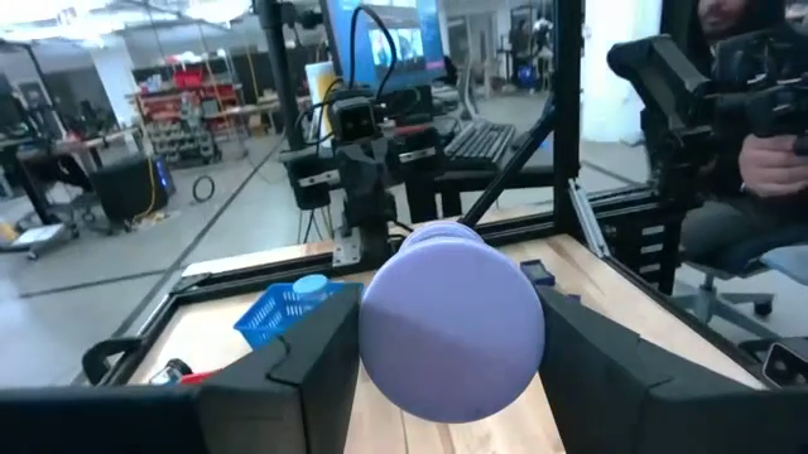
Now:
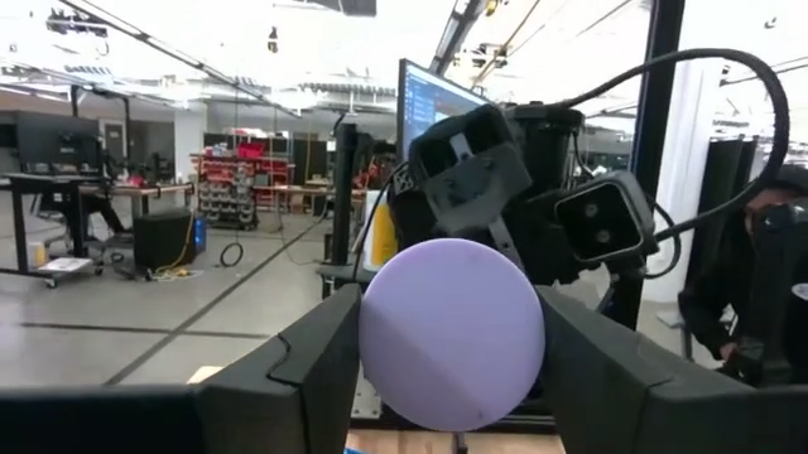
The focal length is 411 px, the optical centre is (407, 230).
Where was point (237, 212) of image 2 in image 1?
[197, 147]
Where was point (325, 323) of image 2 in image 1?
on the gripper
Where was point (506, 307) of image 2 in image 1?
moved
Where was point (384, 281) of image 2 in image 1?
moved
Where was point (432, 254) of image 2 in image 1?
moved
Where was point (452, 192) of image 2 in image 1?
moved
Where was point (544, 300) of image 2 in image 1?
on the gripper
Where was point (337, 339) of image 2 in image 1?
on the gripper
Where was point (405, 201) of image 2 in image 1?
moved
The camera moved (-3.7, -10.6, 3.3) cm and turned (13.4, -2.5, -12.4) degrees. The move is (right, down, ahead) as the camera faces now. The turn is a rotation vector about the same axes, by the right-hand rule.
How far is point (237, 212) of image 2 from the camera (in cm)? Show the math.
Same point in image 1: (197, 147)
Lens distortion: small
Without the rotation = (197, 147) rotated by (-13.4, 2.5, 12.4) degrees = (236, 205)
Shift in y = 205 - 212 = -7 px, too small to triangulate
Estimated depth ~ 486.6 cm
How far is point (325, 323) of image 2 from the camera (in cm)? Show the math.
Same point in image 1: it moves with the camera, so can't triangulate
Estimated depth ~ 8.0 cm
